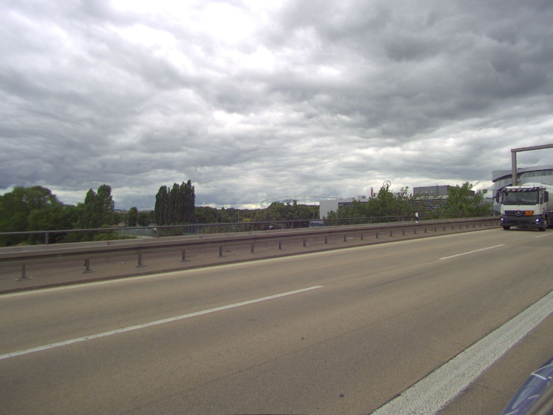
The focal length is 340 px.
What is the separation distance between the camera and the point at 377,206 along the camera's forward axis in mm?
39307

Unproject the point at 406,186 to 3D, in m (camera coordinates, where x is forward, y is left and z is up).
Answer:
(36.83, -13.77, 2.16)

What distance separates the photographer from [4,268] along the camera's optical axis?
8.26 m

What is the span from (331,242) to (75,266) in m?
9.54

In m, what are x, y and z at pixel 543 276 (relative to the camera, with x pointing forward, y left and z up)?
(7.69, -5.84, -1.46)

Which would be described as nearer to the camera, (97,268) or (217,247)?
(97,268)

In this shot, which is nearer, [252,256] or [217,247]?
[252,256]

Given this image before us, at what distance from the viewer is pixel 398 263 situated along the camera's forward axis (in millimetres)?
9855

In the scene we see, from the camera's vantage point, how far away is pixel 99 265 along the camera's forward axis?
9.45m

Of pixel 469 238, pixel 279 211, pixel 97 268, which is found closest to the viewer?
pixel 97 268

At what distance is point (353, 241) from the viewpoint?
1513 centimetres

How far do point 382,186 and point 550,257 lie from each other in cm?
2801

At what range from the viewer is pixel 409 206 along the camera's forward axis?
3534 centimetres

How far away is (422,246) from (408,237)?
3666mm

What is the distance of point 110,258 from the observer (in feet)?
32.5

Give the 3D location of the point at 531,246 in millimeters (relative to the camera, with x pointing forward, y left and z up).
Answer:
(13565, -9834, -1454)

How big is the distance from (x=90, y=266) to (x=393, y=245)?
11132mm

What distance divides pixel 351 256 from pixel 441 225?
632 inches

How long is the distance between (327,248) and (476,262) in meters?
5.11

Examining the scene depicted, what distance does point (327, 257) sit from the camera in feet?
36.3

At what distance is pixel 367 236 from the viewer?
17767mm

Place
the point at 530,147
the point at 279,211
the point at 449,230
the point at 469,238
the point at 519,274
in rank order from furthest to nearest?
the point at 279,211 → the point at 530,147 → the point at 449,230 → the point at 469,238 → the point at 519,274

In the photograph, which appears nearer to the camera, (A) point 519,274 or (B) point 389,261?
(A) point 519,274
